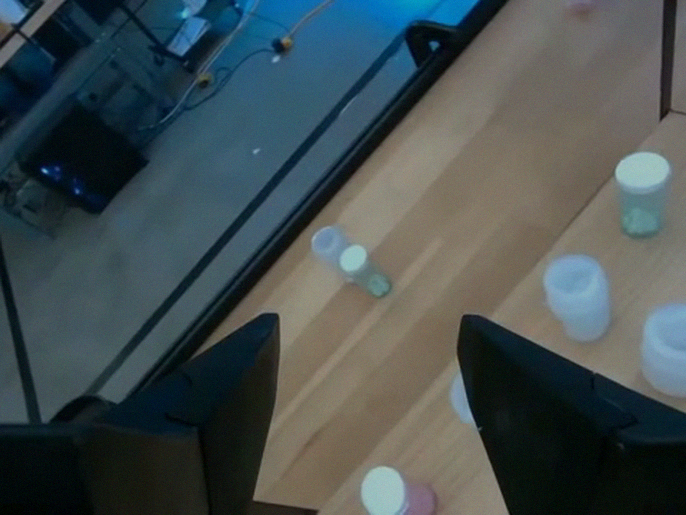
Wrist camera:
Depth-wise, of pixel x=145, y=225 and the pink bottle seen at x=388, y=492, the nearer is the pink bottle seen at x=388, y=492.
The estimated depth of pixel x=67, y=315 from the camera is 238 cm.
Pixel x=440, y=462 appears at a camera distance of 31 cm.
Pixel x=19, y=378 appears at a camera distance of 229 cm.
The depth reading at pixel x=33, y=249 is 297 cm.
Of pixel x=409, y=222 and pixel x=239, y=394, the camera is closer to pixel x=239, y=394.
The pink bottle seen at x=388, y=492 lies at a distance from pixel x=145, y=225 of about 248 cm.
